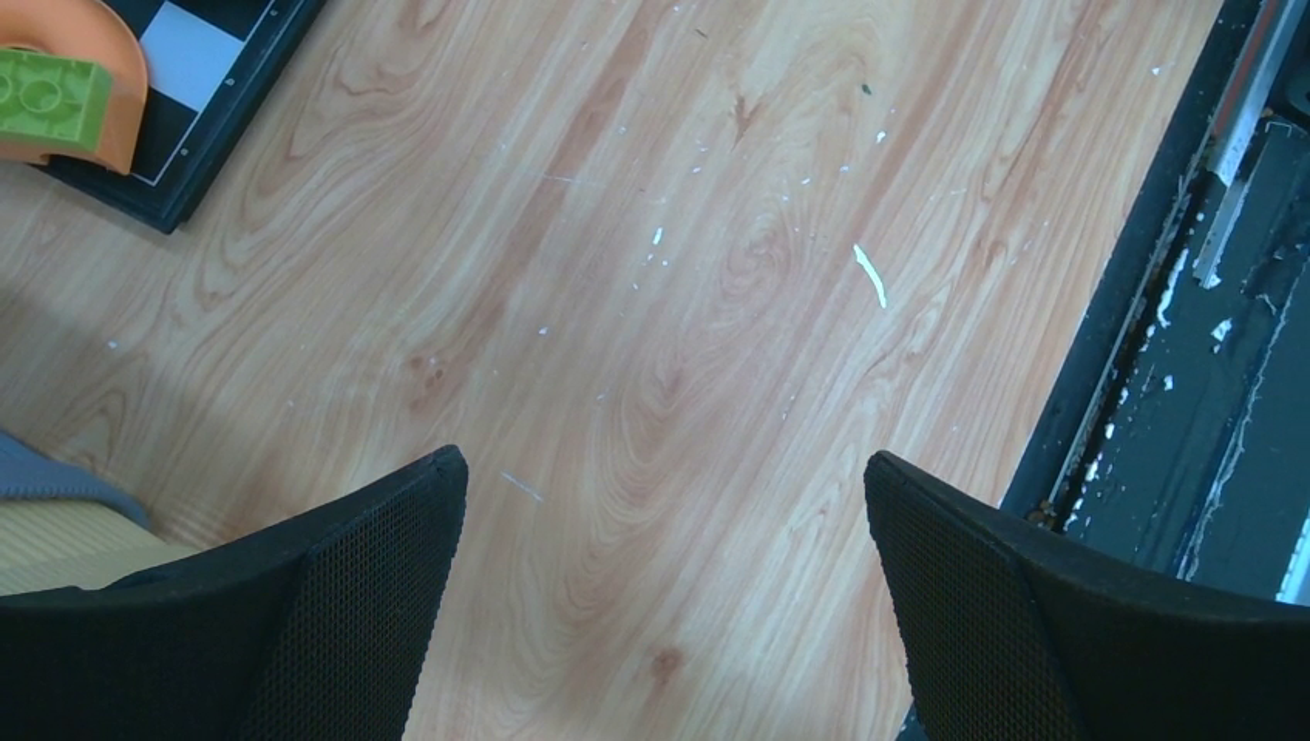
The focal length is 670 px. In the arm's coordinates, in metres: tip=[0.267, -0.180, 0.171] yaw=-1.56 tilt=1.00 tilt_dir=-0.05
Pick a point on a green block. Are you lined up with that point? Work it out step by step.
Green block: at (56, 88)
Spot straight below the gripper: (634, 459)
Error right in the picture: about -0.219 m
Error up in the picture: about 0.131 m
Picture right, in the arm's axes = (cos(yaw), sin(yaw)) = (cos(-1.56), sin(-1.56)) = (0.011, -1.000)
Picture up, in the arm's axes = (-sin(yaw), cos(yaw)) = (1.000, 0.011)
Move = error right * picture right + error up * picture up = -0.219 * (0.011, -1.000) + 0.131 * (1.000, 0.011) = (0.129, 0.220) m
Goal = tip + move = (0.267, -0.180) + (0.129, 0.220) = (0.396, 0.040) m
Distance to move = sqrt(0.129^2 + 0.220^2) = 0.255 m
Lined up (within 0.02 m)? 0.255 >= 0.02, so no
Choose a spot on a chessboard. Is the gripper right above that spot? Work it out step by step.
Chessboard: at (220, 45)
Spot straight below the gripper: (634, 459)
Error right in the picture: about -0.182 m
Error up in the picture: about 0.171 m
Picture right, in the arm's axes = (cos(yaw), sin(yaw)) = (cos(-1.56), sin(-1.56)) = (0.011, -1.000)
Picture up, in the arm's axes = (-sin(yaw), cos(yaw)) = (1.000, 0.011)
Move = error right * picture right + error up * picture up = -0.182 * (0.011, -1.000) + 0.171 * (1.000, 0.011) = (0.169, 0.184) m
Goal = tip + move = (0.267, -0.180) + (0.169, 0.184) = (0.436, 0.004) m
Distance to move = sqrt(0.169^2 + 0.184^2) = 0.250 m
Lined up (within 0.02 m)? 0.250 >= 0.02, so no
